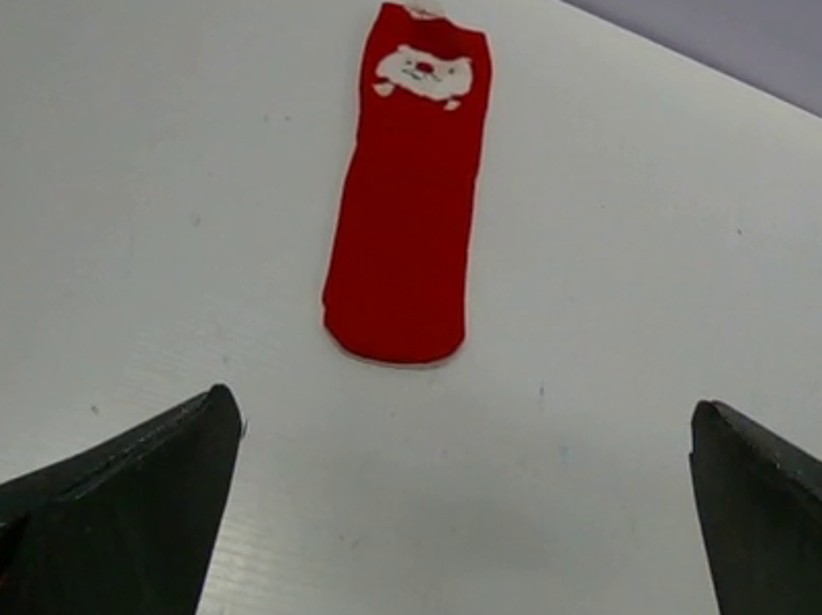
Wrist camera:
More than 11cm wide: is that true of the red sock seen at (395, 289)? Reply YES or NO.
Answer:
NO
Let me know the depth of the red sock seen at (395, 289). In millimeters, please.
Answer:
Approximately 454mm.
